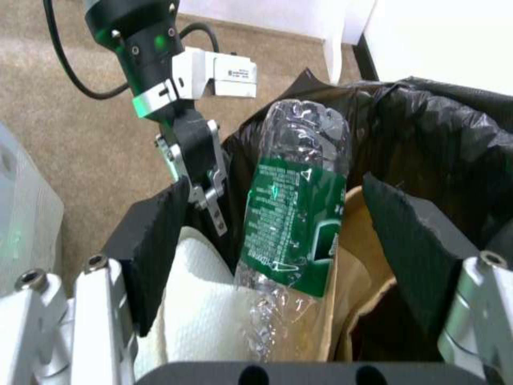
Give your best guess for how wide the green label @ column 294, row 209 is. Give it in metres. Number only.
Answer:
0.056
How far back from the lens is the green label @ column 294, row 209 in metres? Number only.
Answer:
0.149
